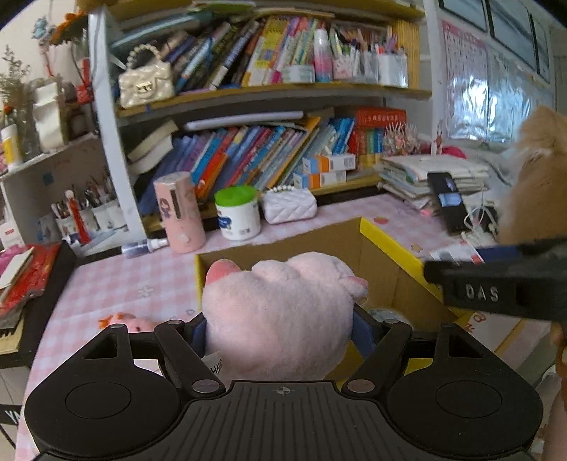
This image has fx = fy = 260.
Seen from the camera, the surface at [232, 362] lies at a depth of 0.095 m.
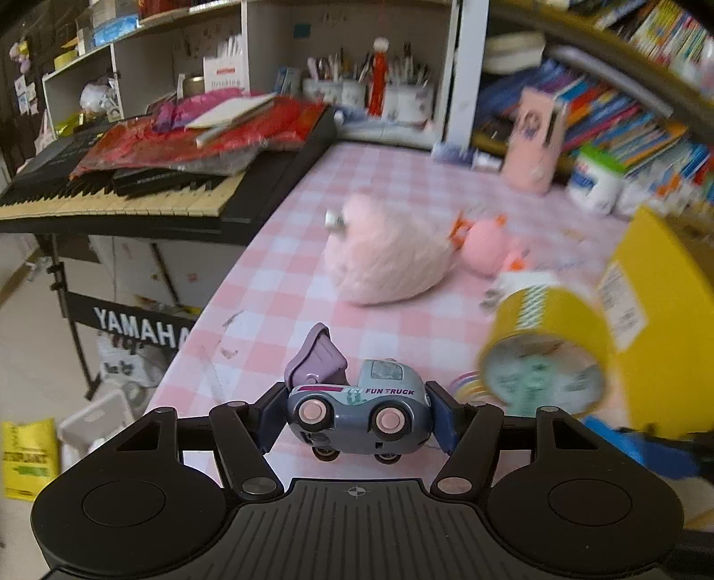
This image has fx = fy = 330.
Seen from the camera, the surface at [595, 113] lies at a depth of 0.446 m.
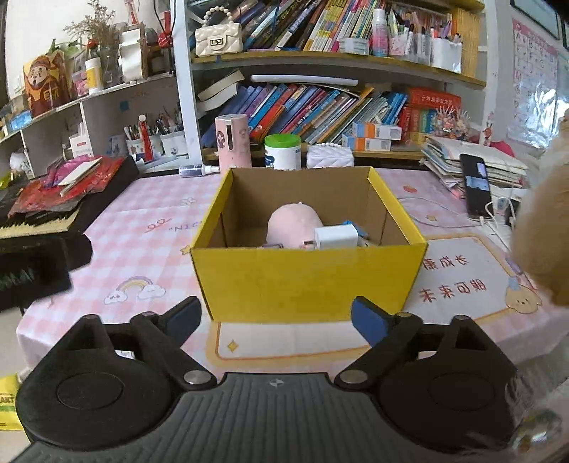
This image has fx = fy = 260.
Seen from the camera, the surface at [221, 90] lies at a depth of 0.654 m.
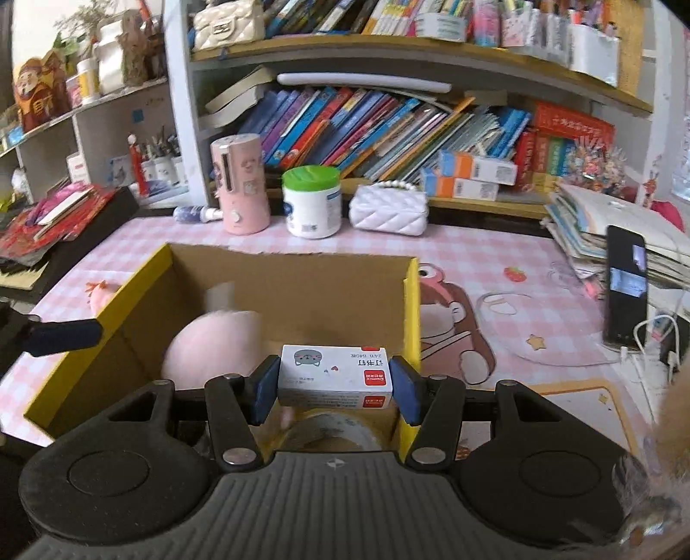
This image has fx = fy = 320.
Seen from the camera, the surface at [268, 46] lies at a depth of 0.423 m.
